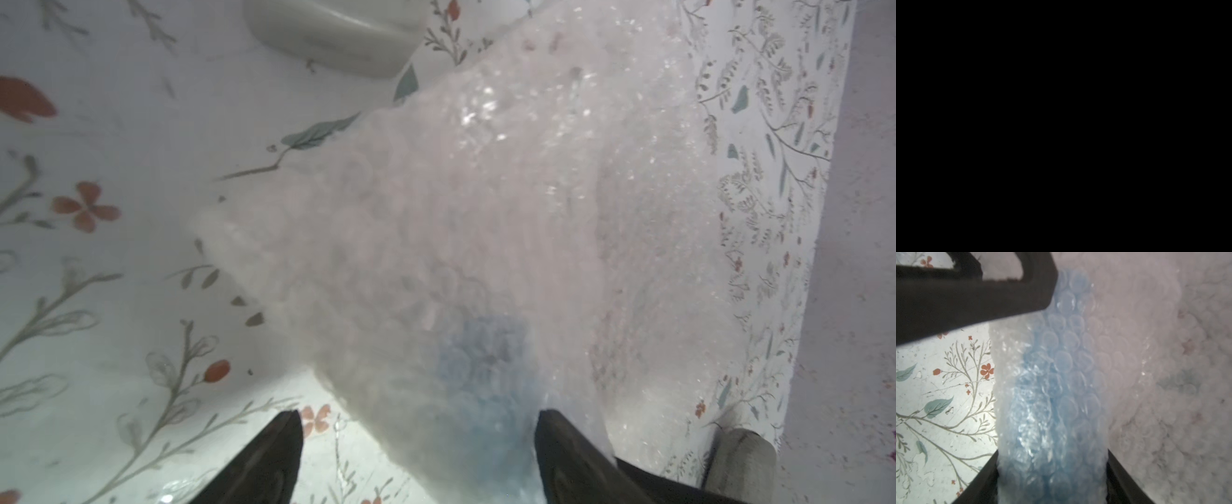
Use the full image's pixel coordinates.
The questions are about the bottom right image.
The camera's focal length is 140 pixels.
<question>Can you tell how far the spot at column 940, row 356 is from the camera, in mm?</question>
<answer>121 millimeters</answer>
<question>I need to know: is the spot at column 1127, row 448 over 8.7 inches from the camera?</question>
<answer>no</answer>
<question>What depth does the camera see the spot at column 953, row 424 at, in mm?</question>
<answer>120 millimeters</answer>
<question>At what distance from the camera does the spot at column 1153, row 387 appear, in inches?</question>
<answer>4.5 inches</answer>
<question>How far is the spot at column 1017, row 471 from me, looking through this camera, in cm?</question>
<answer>6.1 centimeters</answer>
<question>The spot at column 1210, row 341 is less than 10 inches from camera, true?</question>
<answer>yes</answer>
